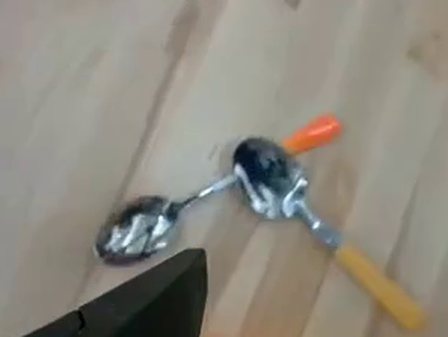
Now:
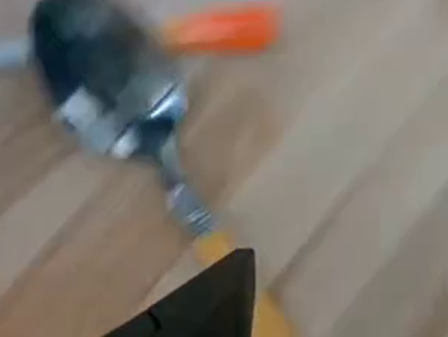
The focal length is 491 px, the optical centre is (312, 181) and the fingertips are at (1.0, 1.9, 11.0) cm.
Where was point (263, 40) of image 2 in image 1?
[333, 131]
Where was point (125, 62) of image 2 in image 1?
[280, 166]
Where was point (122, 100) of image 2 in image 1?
[282, 186]
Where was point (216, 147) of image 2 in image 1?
[328, 197]
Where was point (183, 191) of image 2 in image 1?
[318, 227]
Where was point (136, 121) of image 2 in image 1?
[290, 196]
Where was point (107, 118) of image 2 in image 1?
[276, 198]
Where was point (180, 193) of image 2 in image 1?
[317, 229]
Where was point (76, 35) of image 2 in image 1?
[268, 161]
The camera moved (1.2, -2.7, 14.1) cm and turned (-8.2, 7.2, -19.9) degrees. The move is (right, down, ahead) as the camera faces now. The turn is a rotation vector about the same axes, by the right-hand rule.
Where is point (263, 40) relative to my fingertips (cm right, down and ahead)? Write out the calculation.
Match in image 1: (333, 131)
Lens distortion: small
With the camera's turn undone = (333, 131) rotated by (8.2, -7.2, 19.9) degrees = (301, 60)
Disparity in x = 301 − 263 = 38 px
Pixels from centre = 301 − 312 = -11 px
Depth = (focal length × move right − pixels from centre × move ahead) ÷ disparity = (491 × 1.2 − (-11) × 14.1) ÷ 38 = (589.2 − (-155.1)) ÷ 38 = 744.3 ÷ 38 = 19.6 cm
Right of the camera = (x − centre x) × depth ÷ focal length = (263 − 312) × 19.6 ÷ 491 = -2.0 cm
Down from the camera = (y − centre y) × depth ÷ focal length = (40 − 181) × 19.6 ÷ 491 = -5.6 cm
From the fingertips = (right, down, depth) − fingertips = (-2.0, -5.6, 19.6) − (1.0, 1.9, 11.0) = (-3.0, -7.5, 8.6) cm
Would closing now pinch that exact spot? no
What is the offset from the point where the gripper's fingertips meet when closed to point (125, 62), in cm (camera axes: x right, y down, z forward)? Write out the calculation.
Match in image 1: (280, 166)
Lens distortion: small
With the camera's turn undone = (280, 166) rotated by (8.2, -7.2, 19.9) degrees = (237, 74)
Disparity in x = 237 − 125 = 112 px
Pixels from centre = 237 − 312 = -75 px
Depth = (focal length × move right − pixels from centre × move ahead) ÷ disparity = (491 × 1.2 − (-75) × 14.1) ÷ 112 = (589.2 − (-1057.5)) ÷ 112 = 1646.7 ÷ 112 = 14.7 cm
Right of the camera = (x − centre x) × depth ÷ focal length = (125 − 312) × 14.7 ÷ 491 = -5.6 cm
Down from the camera = (y − centre y) × depth ÷ focal length = (62 − 181) × 14.7 ÷ 491 = -3.6 cm
From the fingertips = (right, down, depth) − fingertips = (-5.6, -3.6, 14.7) − (1.0, 1.9, 11.0) = (-6.6, -5.5, 3.7) cm
Would closing now pinch that exact spot? no
